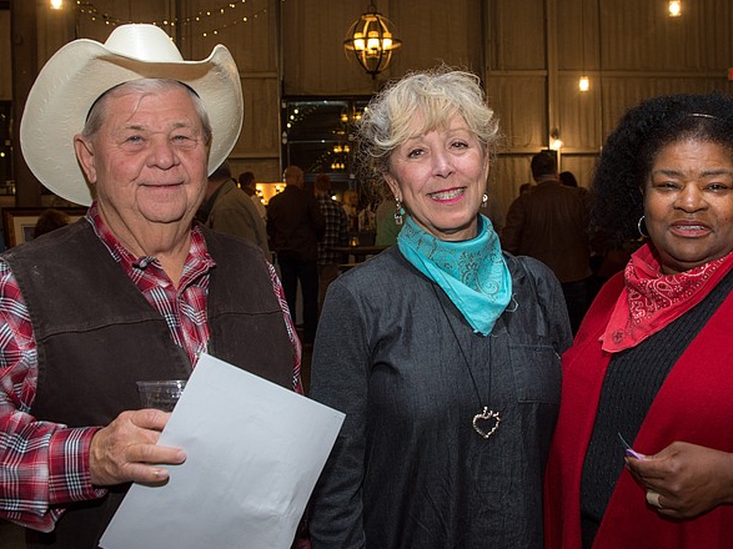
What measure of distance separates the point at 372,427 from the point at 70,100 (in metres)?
0.96

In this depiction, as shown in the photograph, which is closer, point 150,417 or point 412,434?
point 150,417

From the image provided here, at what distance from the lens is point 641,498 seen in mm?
1806

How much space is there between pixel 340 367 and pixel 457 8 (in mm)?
14066

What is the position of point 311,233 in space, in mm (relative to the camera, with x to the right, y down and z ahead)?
(-582, -433, 9047)

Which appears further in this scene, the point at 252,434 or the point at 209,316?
the point at 209,316

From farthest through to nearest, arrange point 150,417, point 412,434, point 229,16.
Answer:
1. point 229,16
2. point 412,434
3. point 150,417

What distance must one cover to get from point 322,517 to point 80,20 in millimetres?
14523

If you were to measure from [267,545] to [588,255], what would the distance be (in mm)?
5343

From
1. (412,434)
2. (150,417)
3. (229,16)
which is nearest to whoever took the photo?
(150,417)

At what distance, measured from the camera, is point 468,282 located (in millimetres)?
1897

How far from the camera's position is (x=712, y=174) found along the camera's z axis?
6.09ft

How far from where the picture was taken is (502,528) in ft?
5.87

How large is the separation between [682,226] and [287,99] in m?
13.3

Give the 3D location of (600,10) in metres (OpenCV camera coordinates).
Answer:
(4.22, -4.78, 15.01)

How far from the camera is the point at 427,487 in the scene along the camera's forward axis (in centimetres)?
178

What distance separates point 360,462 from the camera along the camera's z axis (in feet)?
5.89

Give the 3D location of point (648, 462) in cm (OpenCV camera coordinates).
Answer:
(56, 37, 164)

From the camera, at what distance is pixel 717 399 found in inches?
67.6

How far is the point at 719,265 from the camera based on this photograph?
1.86 m

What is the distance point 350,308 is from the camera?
1.79 m

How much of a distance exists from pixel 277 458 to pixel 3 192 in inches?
584

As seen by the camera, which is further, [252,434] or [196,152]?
[196,152]
